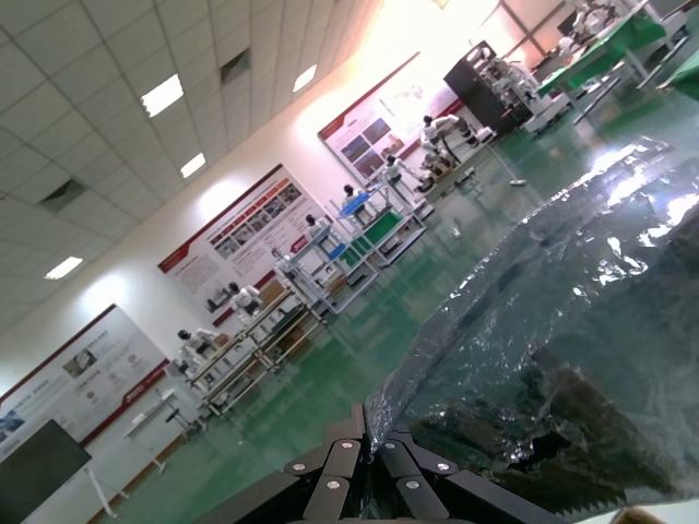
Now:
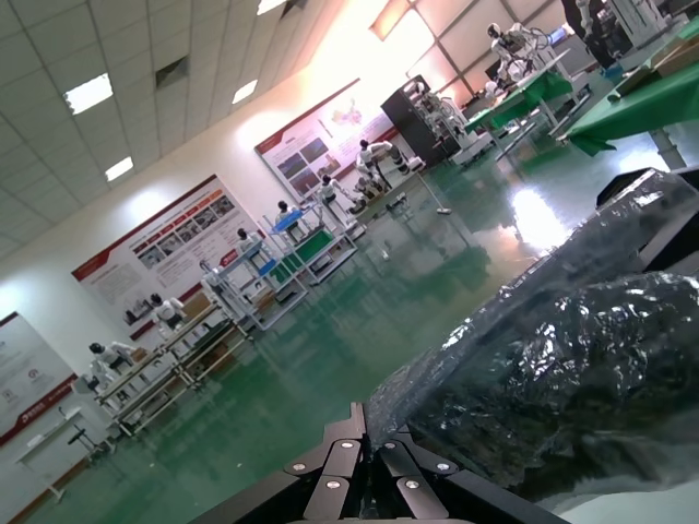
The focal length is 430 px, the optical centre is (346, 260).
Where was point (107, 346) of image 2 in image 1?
[193, 333]
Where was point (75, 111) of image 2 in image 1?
[151, 114]
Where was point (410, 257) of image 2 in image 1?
[482, 233]
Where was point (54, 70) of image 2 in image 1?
[131, 77]
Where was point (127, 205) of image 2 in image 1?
[202, 200]
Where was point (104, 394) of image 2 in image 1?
[193, 377]
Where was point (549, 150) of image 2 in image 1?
[638, 106]
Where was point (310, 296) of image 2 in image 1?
[381, 278]
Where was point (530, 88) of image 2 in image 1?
[613, 39]
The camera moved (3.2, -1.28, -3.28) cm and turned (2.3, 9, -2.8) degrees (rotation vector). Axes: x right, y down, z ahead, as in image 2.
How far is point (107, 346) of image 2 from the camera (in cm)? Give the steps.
Same point in image 1: (193, 333)
Lens distortion: small
With the camera's turn undone = (193, 333) rotated by (-2.3, -9, 2.8) degrees = (106, 347)
Disparity in x = 106 − 107 = -1 px, too small to triangulate
Depth by eye ≈ 693.8 cm
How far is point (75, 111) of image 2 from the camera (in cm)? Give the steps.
Same point in image 1: (151, 114)
Lens distortion: small
With the camera's turn undone = (151, 114) rotated by (-2.3, -9, 2.8) degrees = (74, 109)
Disparity in y = 109 − 111 = -2 px, too small to triangulate
Depth by eye ≈ 498.4 cm
